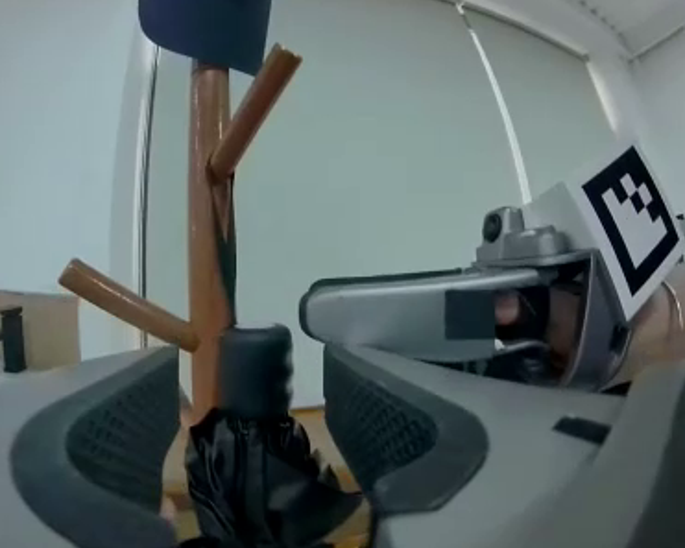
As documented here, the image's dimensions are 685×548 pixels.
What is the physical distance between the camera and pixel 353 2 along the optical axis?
1085 millimetres

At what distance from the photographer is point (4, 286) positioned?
45.5 centimetres

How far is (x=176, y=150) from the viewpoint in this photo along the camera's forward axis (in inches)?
32.37

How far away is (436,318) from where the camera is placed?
0.110 meters

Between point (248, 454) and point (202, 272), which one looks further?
point (202, 272)

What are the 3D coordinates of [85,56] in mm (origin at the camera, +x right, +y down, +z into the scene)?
(-833, -724, 489)

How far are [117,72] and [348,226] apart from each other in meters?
0.987

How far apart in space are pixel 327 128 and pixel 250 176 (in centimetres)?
37.8

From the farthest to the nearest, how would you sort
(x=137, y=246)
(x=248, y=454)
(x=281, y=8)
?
1. (x=281, y=8)
2. (x=137, y=246)
3. (x=248, y=454)

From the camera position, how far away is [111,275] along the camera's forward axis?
59.5cm

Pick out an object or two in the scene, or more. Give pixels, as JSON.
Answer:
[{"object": "umbrella", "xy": [255, 484]}]

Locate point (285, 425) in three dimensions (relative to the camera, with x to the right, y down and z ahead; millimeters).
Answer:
(-20, 61, 106)

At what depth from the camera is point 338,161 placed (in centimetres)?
103.7

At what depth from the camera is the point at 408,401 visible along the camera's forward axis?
85 millimetres

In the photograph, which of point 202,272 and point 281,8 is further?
point 281,8

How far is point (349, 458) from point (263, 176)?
0.967 m

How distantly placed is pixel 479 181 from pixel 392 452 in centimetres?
144.5

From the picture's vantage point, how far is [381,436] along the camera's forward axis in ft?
0.320
